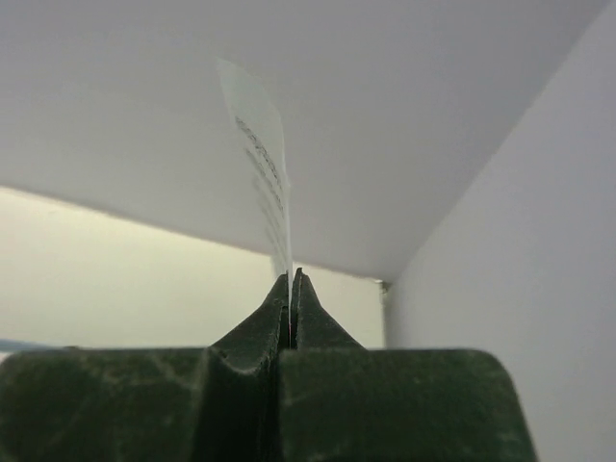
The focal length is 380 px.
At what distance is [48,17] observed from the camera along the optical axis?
1.418ft

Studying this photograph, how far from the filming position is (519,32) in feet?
1.34

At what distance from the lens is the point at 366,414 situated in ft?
0.10

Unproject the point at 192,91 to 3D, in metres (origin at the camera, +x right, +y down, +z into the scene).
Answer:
(-0.153, -0.183, 0.488)

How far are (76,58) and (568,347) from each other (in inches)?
24.98

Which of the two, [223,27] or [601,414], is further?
[223,27]

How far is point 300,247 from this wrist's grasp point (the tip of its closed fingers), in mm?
561

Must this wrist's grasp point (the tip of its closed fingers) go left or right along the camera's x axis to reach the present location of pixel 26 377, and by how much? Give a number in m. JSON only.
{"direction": "left", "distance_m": 0.018}

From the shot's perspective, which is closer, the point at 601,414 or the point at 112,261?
the point at 601,414

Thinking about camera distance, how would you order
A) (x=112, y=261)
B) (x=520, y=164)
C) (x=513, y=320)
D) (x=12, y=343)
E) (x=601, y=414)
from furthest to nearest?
(x=112, y=261) → (x=12, y=343) → (x=520, y=164) → (x=513, y=320) → (x=601, y=414)

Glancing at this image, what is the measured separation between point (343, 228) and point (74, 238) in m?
0.46

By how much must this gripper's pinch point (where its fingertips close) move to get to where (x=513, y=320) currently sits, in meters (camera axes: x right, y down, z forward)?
(0.231, 0.077, 0.267)

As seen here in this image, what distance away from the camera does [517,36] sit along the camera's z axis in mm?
412

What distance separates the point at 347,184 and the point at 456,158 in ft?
0.53

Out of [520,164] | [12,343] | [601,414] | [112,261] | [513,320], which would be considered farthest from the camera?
[112,261]

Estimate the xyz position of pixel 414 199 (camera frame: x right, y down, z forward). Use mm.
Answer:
(165, -53, 602)

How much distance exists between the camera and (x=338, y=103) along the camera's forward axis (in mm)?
490

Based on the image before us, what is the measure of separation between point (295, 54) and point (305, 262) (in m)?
0.40

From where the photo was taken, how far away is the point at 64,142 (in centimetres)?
57.0

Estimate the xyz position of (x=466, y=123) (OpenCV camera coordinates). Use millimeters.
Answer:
(205, -144, 495)

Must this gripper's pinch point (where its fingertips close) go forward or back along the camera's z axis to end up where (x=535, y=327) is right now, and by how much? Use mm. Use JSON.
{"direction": "forward", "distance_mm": 236}

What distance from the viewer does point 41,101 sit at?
1.712ft

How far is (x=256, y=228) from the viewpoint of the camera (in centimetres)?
68.0

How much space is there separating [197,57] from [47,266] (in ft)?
1.33

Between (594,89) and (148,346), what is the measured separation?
2.084 ft

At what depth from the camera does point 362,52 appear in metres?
0.44

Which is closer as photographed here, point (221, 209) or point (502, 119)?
point (502, 119)
